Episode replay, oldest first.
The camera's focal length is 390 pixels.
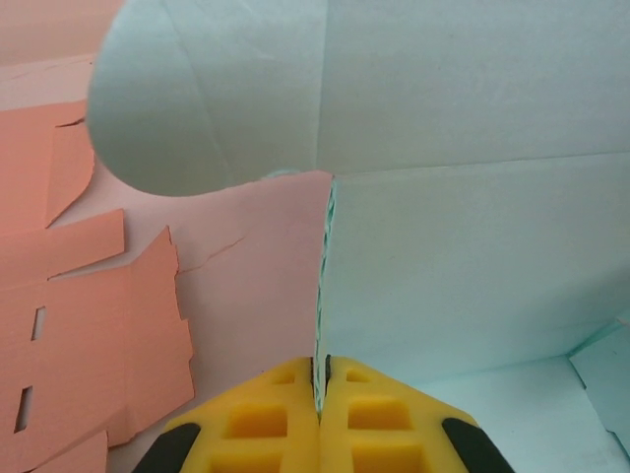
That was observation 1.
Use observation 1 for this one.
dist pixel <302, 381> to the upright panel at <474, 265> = 6.3 cm.
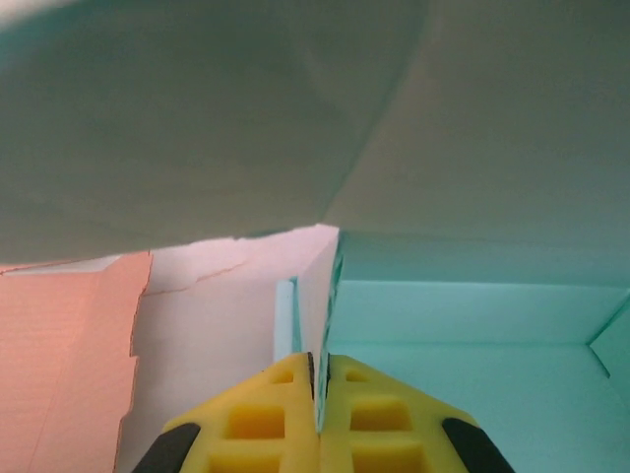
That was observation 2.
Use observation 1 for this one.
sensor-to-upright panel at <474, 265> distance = 11.2 cm.
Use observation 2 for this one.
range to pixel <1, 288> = 17.3 cm.
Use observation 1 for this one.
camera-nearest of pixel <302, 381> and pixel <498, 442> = Pixel <302, 381>.
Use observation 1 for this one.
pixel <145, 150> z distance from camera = 6.2 cm.
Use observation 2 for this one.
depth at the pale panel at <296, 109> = 5.7 cm.
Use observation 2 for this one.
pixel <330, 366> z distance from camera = 8.7 cm.
